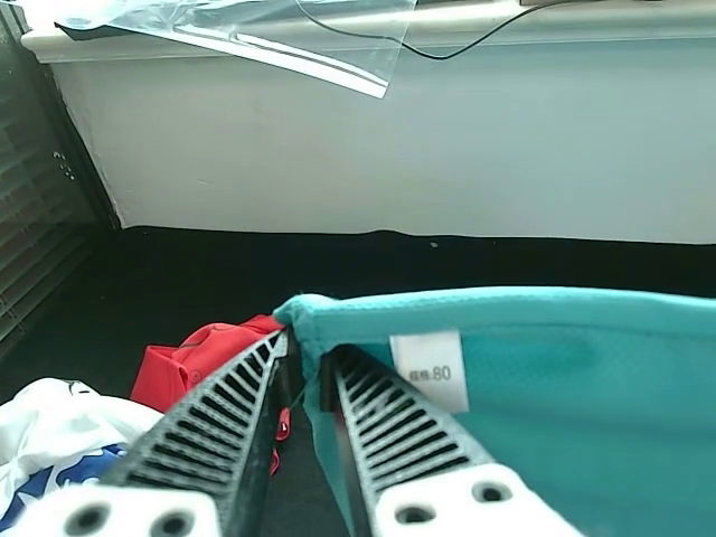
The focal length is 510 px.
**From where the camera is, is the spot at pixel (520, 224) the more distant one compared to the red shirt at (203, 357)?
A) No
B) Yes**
B

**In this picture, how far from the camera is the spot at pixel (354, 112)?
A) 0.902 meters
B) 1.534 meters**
A

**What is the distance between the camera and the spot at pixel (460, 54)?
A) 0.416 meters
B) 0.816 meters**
B

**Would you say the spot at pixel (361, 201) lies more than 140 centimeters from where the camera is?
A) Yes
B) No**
B

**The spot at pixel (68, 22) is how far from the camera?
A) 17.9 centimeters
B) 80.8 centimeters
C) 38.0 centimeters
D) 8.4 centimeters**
B

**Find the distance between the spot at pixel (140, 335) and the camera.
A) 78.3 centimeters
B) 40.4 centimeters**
A

